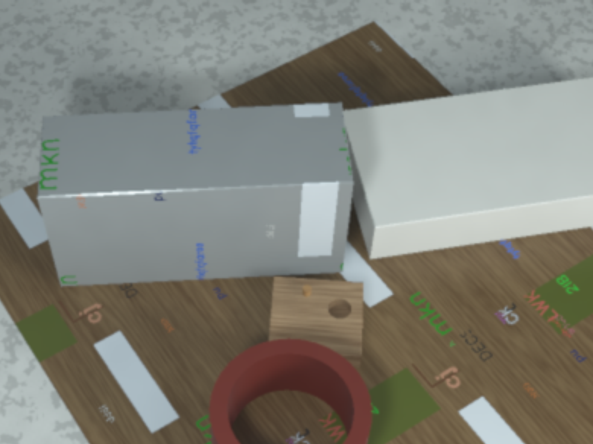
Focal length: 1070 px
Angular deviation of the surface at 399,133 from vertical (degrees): 90 degrees
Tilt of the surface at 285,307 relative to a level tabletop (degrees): 0 degrees
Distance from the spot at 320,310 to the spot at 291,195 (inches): 3 inches
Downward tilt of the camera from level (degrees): 53 degrees
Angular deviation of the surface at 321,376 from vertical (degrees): 0 degrees
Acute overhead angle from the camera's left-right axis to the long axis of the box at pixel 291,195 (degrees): 5 degrees
